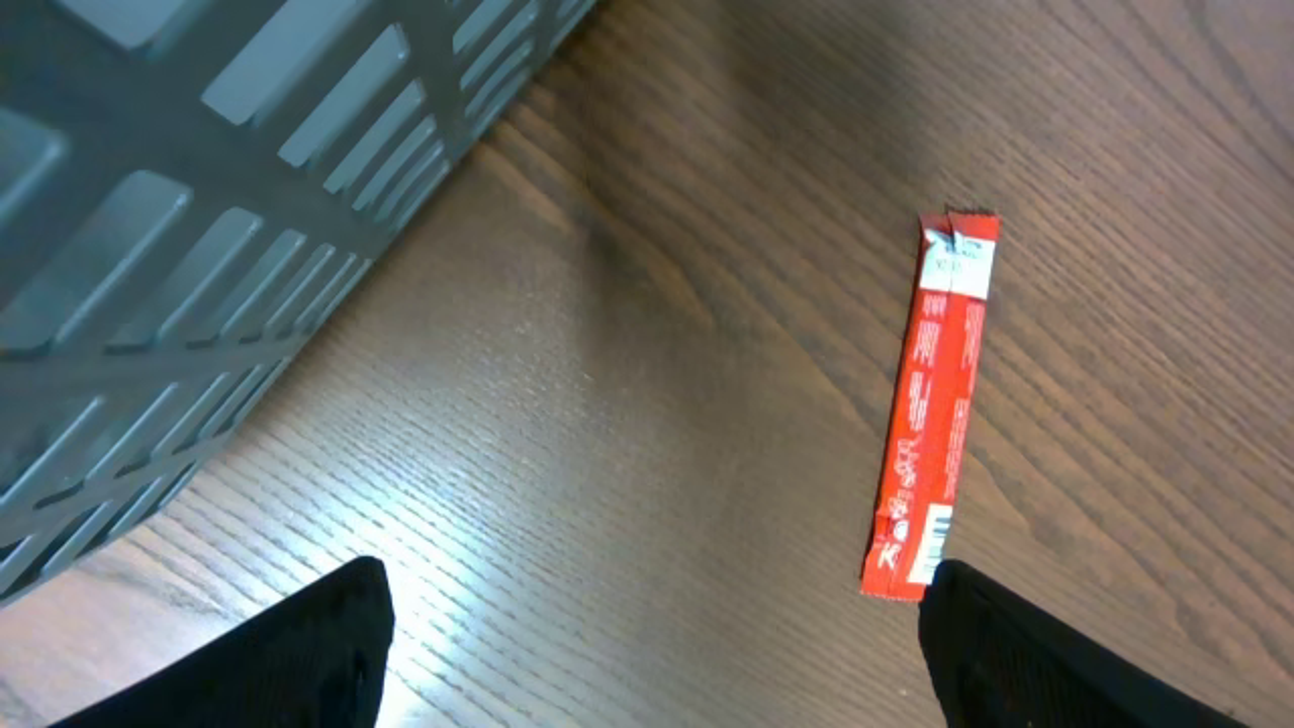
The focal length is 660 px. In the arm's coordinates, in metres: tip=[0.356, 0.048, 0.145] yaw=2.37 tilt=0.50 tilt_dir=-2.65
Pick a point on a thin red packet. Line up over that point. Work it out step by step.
Thin red packet: at (959, 233)
Where the gripper would land: (582, 461)
Gap right in the image: about 0.149 m
Gap up in the image: about 0.091 m
Image right, in the arm's axes = (cos(yaw), sin(yaw)) = (cos(2.37), sin(2.37)) = (-0.717, 0.697)
Image up, in the arm's axes = (-sin(yaw), cos(yaw)) = (-0.697, -0.717)
Move = gap right * image right + gap up * image up = 0.149 * (-0.717, 0.697) + 0.091 * (-0.697, -0.717) = (-0.170, 0.039) m
Goal = tip + move = (0.356, 0.048) + (-0.170, 0.039) = (0.186, 0.087) m
Length of the move = sqrt((-0.170)^2 + 0.039^2) = 0.174 m
Lined up to begin with (within 0.02 m)? 0.174 >= 0.02, so no
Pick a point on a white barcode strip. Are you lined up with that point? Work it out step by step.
White barcode strip: at (941, 512)
Where the gripper would land: (582, 461)
Gap right in the image: about 0.140 m
Gap up in the image: about -0.021 m
Image right, in the arm's axes = (cos(yaw), sin(yaw)) = (cos(2.37), sin(2.37)) = (-0.717, 0.697)
Image up, in the arm's axes = (-sin(yaw), cos(yaw)) = (-0.697, -0.717)
Move = gap right * image right + gap up * image up = 0.140 * (-0.717, 0.697) + (-0.021) * (-0.697, -0.717) = (-0.086, 0.113) m
Goal = tip + move = (0.356, 0.048) + (-0.086, 0.113) = (0.270, 0.161) m
Length of the move = sqrt((-0.086)^2 + 0.113^2) = 0.142 m
Lined up (within 0.02 m)? 0.142 >= 0.02, so no
